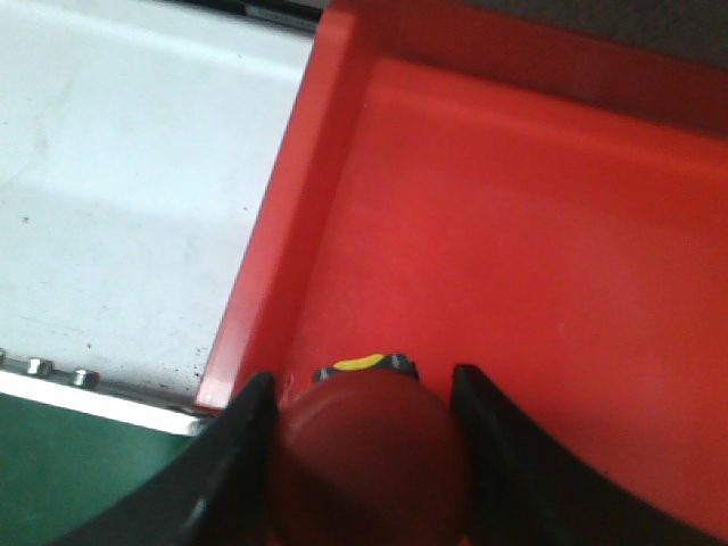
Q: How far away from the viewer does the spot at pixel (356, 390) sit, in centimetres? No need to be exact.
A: 10 centimetres, roughly.
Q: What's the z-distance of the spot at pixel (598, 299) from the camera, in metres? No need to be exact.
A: It's 0.23 metres away.
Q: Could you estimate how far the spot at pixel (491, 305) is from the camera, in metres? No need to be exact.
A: Looks like 0.23 metres.
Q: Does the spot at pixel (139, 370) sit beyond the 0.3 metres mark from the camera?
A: No
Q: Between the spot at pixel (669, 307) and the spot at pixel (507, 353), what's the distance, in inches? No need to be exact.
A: Looks like 3 inches.
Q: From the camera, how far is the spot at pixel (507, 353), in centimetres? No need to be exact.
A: I'd estimate 23 centimetres.
